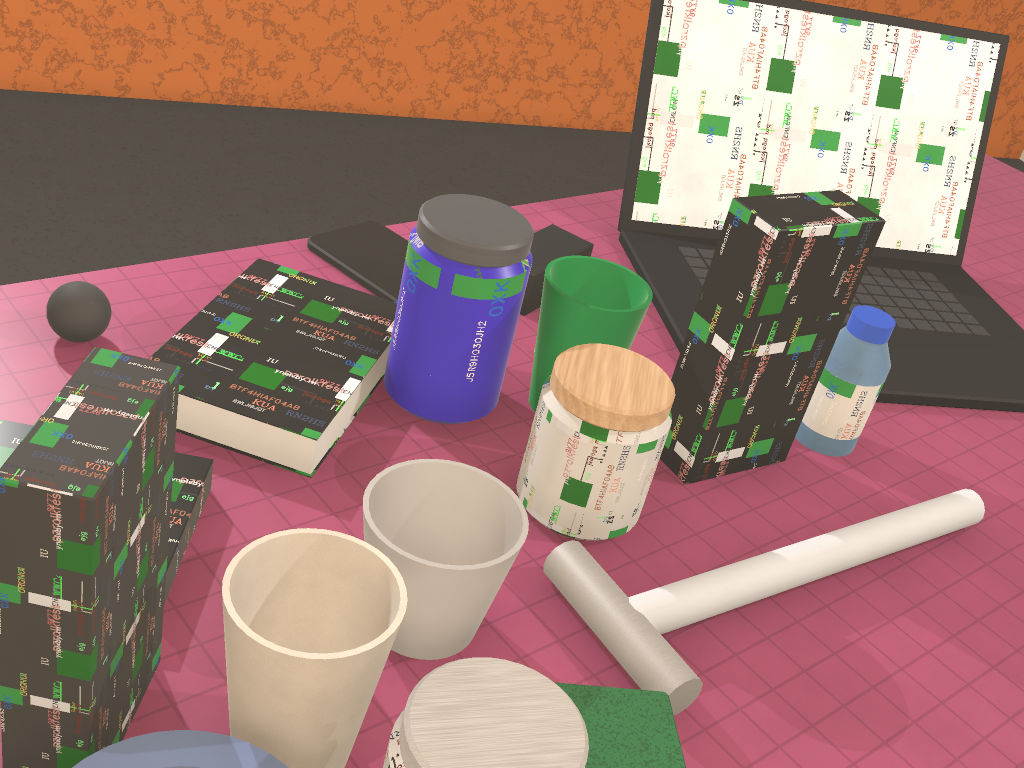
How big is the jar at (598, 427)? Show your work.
Physical size ≈ 11.7 cm
Opposite edges: (563, 535), (625, 349)
Size in pixels = √((625 - 563)² + (535 - 349)²) = 196 px
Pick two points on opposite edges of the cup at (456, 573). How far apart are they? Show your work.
Physical size ≈ 9.5 cm
Opposite edges: (428, 459), (472, 637)
Size in pixels = √((472 - 428)² + (637 - 459)²) = 183 px
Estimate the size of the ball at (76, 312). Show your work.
Physical size ≈ 3.9 cm
Opposite edges: (46, 312), (110, 312)
Size in pixels = 110 - 46 = 64 px
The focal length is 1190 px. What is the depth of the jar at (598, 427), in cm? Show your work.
Distance from the camera = focal length × physical size / size in pixels = 1190 × 11.7 / 196 = 71.0 cm
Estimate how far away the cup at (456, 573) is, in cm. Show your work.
Distance from the camera = focal length × physical size / size in pixels = 1190 × 9.5 / 183 = 61.8 cm
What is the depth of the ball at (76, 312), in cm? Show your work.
Distance from the camera = focal length × physical size / size in pixels = 1190 × 3.9 / 64 = 72.5 cm
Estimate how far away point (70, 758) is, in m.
0.480
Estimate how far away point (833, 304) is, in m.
0.756
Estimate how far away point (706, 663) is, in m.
0.653
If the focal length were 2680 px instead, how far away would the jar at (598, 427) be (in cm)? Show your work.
Distance from the camera = focal length × physical size / size in pixels = 2680 × 11.7 / 196 = 160.0 cm
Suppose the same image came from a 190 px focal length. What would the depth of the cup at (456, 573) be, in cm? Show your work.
Distance from the camera = focal length × physical size / size in pixels = 190 × 9.5 / 183 = 9.9 cm
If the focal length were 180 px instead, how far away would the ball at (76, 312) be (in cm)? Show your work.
Distance from the camera = focal length × physical size / size in pixels = 180 × 3.9 / 64 = 11.0 cm
